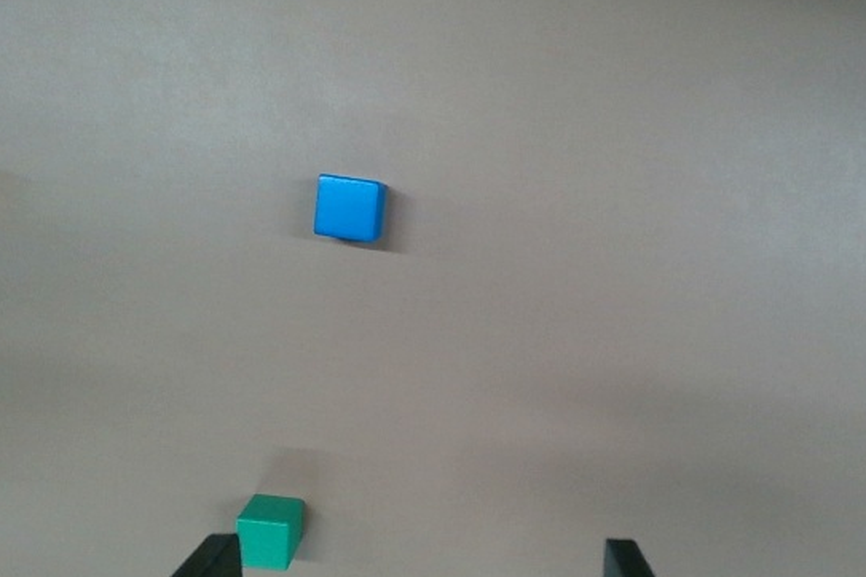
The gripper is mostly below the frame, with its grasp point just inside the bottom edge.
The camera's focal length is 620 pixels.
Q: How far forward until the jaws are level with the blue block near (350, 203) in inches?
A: ~14.3 in.
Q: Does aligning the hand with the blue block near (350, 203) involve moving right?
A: No.
